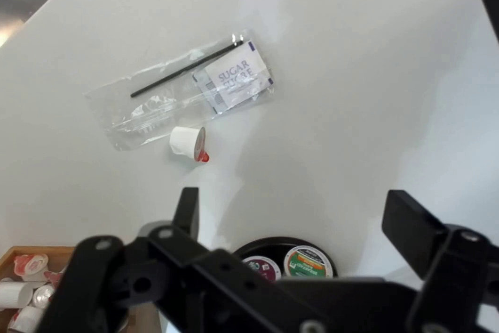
1. From this photo, how wide is the small white creamer cup in centimeters?
3.5
